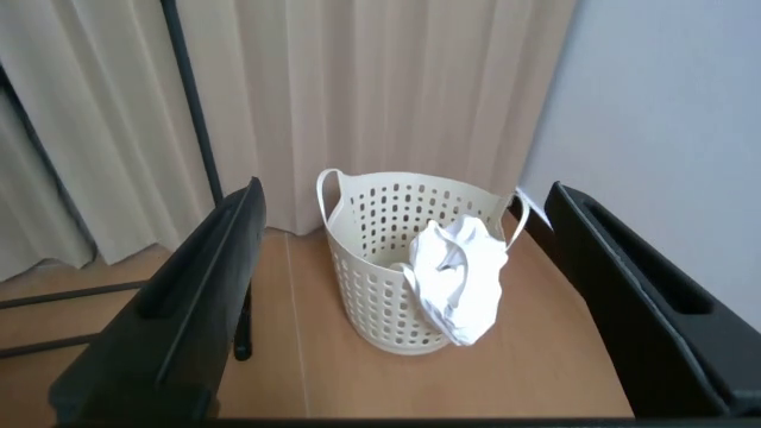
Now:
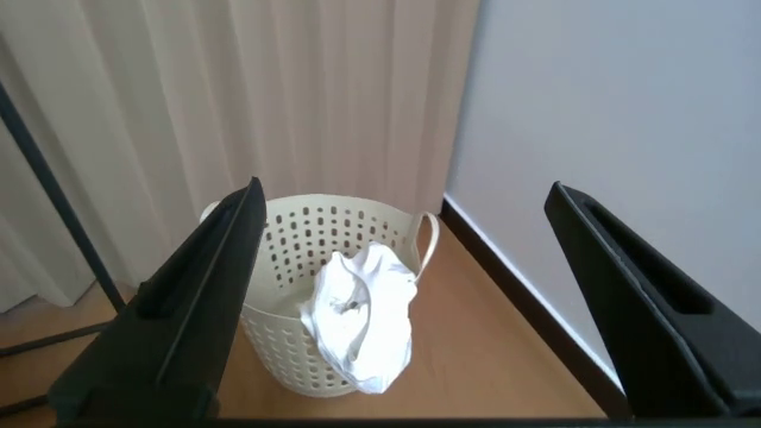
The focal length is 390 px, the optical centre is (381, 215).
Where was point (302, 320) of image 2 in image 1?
[405, 274]
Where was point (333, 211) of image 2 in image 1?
[421, 189]
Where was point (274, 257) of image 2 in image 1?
[363, 227]
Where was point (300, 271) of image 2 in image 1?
[382, 243]
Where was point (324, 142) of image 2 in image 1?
[413, 127]
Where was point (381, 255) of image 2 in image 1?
[474, 225]
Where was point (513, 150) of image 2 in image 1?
[596, 146]
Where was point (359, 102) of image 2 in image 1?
[450, 93]
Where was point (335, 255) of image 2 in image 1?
[431, 223]
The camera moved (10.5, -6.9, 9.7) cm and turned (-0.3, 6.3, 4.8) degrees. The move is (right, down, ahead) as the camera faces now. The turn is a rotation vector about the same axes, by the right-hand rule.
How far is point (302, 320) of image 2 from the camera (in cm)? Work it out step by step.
Same point in image 1: (405, 274)
Lens distortion: small
Corrected for the turn = (405, 274) rotated by (0.3, -6.3, -4.8) degrees = (367, 271)
Shift in x = 367 - 302 = 65 px
Pixels from centre = 367 - 381 = -14 px
Depth = (focal length * move right - pixels from centre * move ahead) / shift = (390 * 10.5 - (-14) * 9.7) / 65 = (4095 - (-135.8)) / 65 = 4230.8 / 65 = 65.1 cm
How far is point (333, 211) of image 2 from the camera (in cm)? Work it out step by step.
Same point in image 1: (421, 189)
Lens distortion: small
Corrected for the turn = (421, 189) rotated by (0.3, -6.3, -4.8) degrees = (376, 186)
Shift in x = 376 - 333 = 43 px
Pixels from centre = 376 - 381 = -5 px
Depth = (focal length * move right - pixels from centre * move ahead) / shift = (390 * 10.5 - (-5) * 9.7) / 43 = (4095 - (-48.5)) / 43 = 4143.5 / 43 = 96.4 cm
